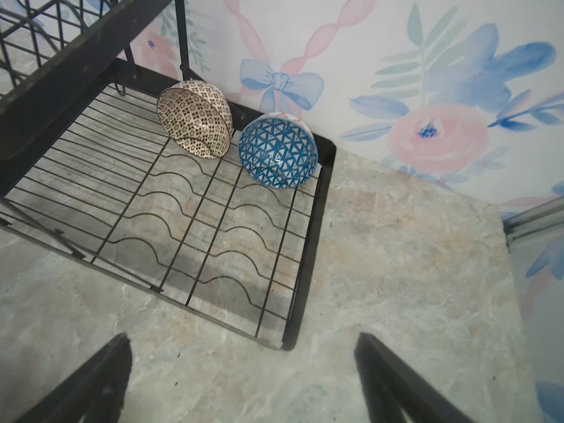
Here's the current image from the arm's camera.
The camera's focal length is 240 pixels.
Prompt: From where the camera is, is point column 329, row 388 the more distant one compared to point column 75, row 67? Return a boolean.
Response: true

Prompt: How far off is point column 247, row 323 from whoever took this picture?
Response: 302 mm

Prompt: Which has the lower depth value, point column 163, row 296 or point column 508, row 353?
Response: point column 163, row 296

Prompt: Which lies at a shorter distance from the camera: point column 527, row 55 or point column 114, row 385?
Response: point column 114, row 385

